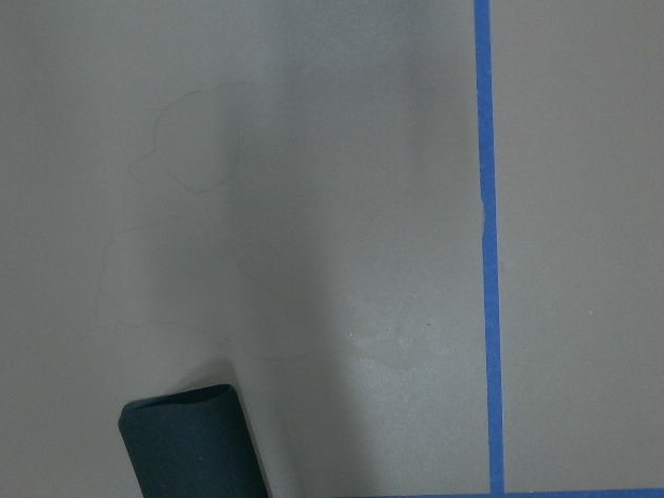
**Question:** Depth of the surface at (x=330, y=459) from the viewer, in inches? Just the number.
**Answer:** 14.3

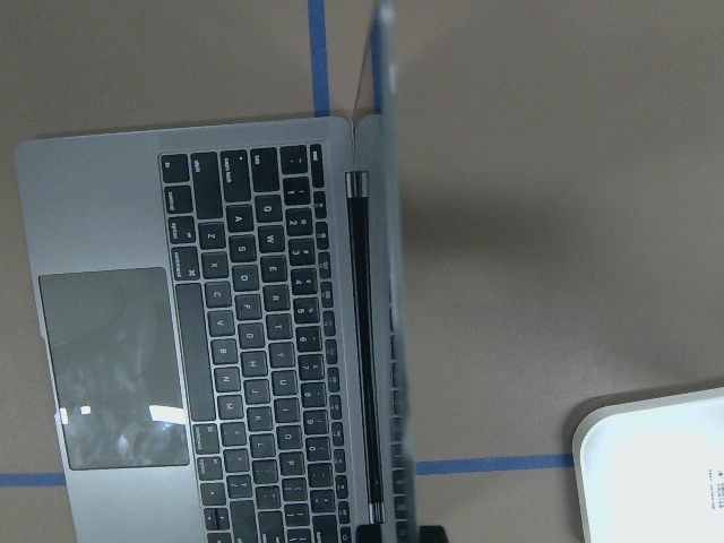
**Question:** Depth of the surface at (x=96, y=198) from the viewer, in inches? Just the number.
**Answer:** 13.2

